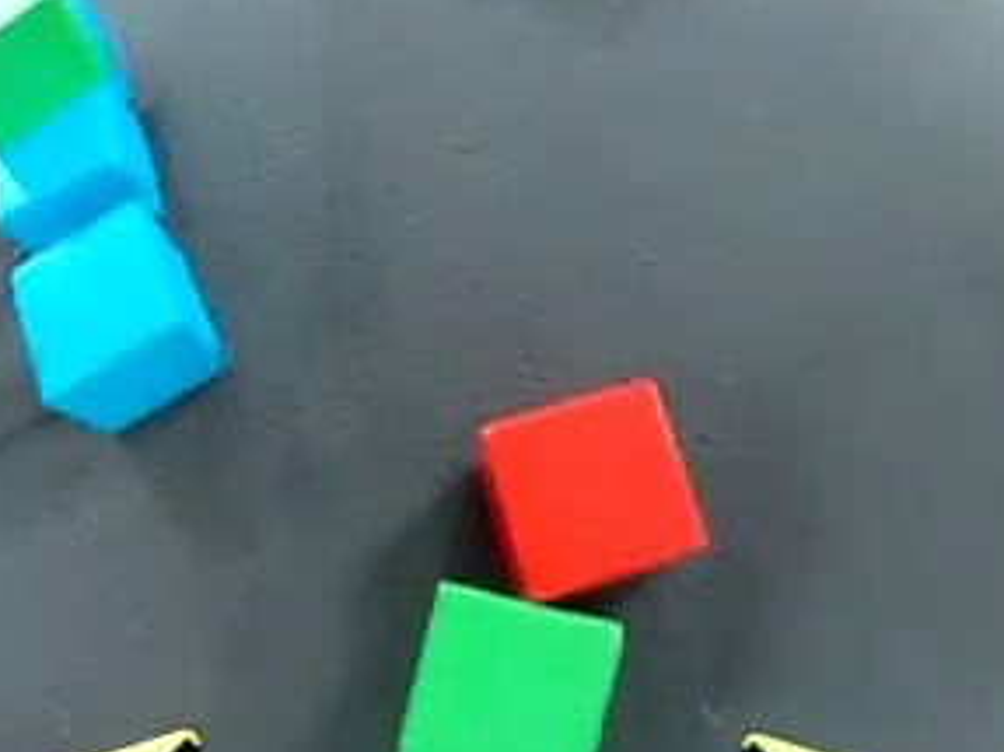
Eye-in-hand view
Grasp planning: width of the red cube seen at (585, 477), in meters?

0.032

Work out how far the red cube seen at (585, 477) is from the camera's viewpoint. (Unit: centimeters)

11.7

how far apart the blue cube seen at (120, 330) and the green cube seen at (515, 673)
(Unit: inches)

3.5

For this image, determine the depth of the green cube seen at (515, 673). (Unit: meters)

0.112

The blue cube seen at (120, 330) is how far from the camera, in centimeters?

11.9

